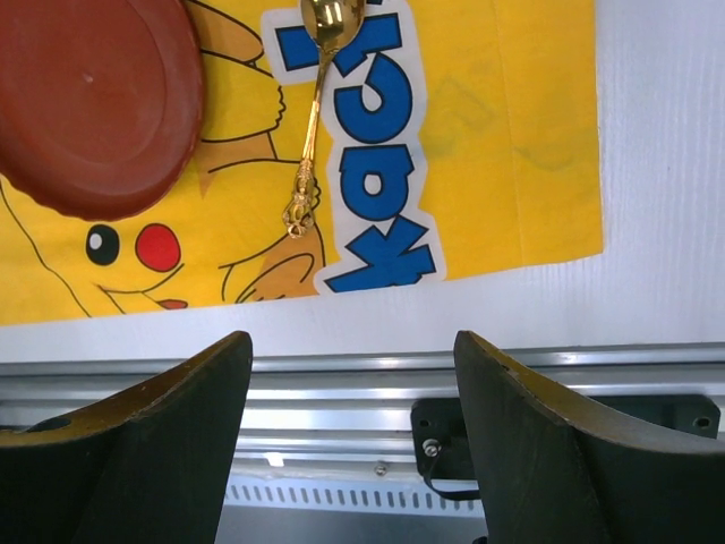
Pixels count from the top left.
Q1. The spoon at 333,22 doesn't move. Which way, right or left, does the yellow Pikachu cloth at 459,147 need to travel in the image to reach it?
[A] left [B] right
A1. [A]

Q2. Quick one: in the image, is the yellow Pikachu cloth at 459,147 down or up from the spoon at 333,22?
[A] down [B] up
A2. [A]

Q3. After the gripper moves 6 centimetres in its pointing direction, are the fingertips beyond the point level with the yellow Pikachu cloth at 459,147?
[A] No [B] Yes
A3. [A]

